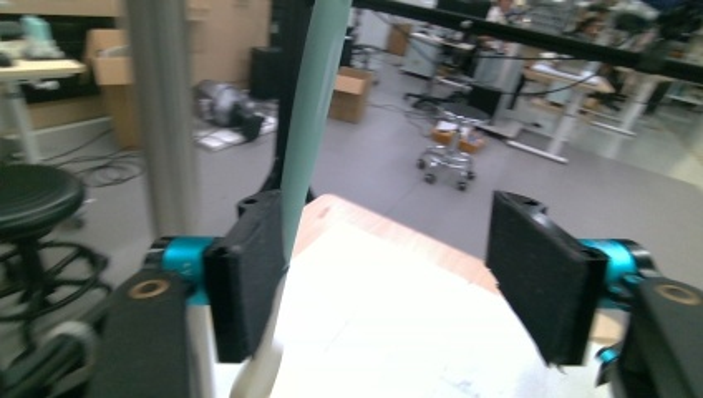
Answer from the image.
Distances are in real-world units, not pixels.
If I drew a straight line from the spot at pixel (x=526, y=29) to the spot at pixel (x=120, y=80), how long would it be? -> Around 1.77m.
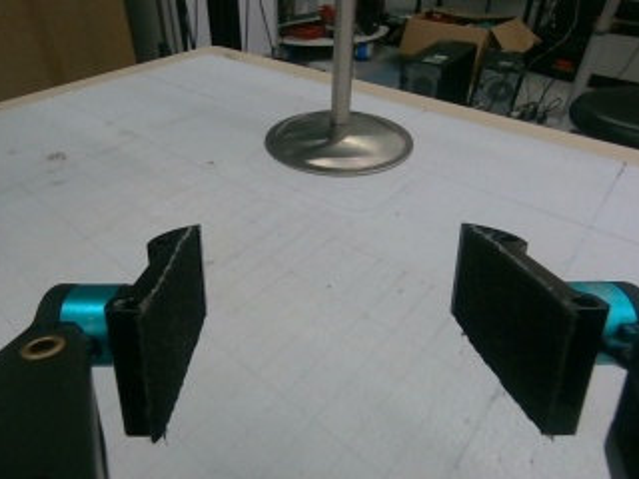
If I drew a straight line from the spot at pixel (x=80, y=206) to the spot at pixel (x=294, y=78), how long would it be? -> Around 0.36m.
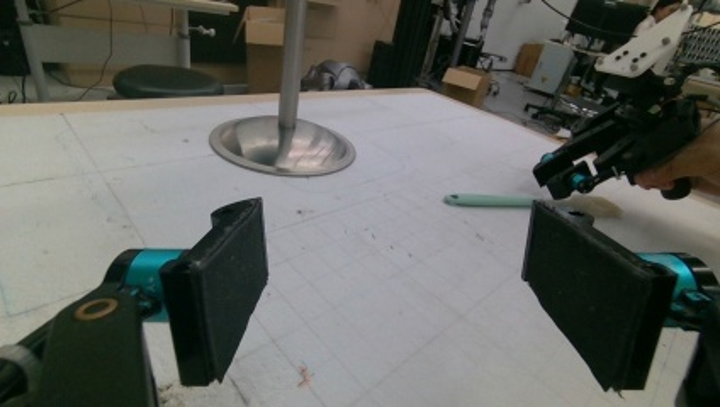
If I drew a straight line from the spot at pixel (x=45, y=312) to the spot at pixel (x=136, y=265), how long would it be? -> Around 0.15m.
